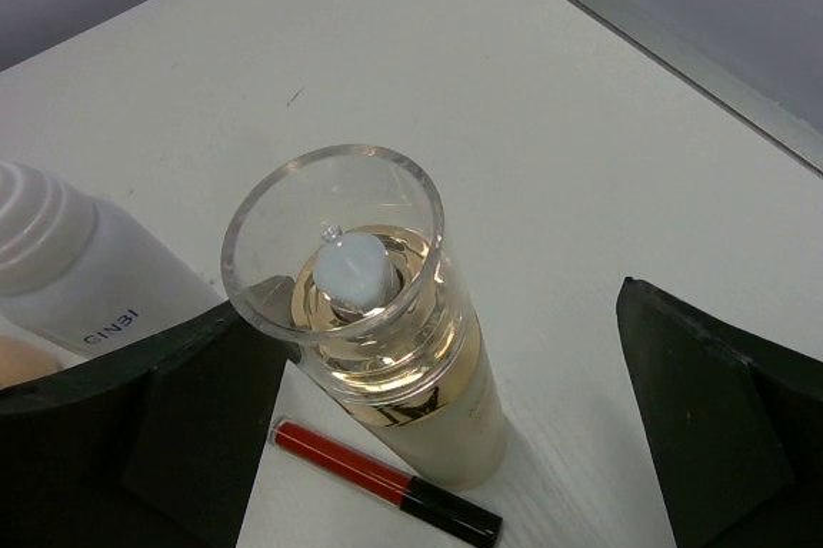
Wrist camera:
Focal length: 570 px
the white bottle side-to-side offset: Left by 103 millimetres
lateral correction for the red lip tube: Left
